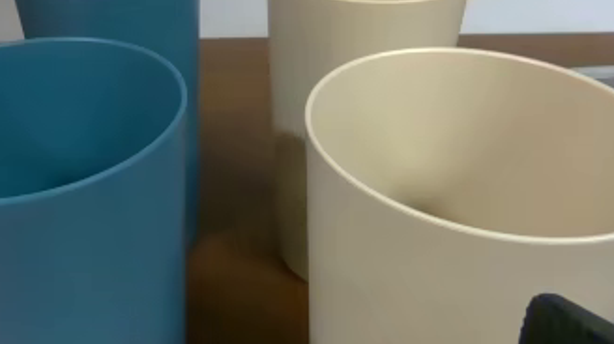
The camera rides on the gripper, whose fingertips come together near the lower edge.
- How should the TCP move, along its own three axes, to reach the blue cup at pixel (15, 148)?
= Left: 7.5 cm, down: 3.0 cm, forward: 11.1 cm
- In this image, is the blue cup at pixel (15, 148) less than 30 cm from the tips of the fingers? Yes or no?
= Yes
